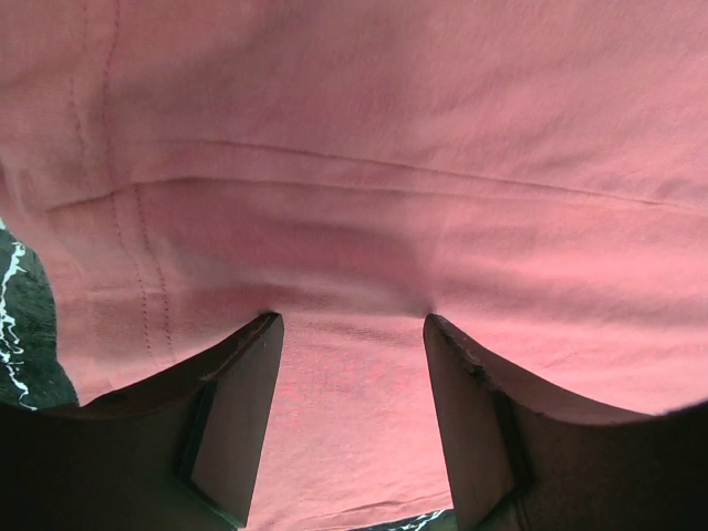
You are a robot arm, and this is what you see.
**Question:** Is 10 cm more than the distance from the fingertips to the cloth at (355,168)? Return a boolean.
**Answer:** True

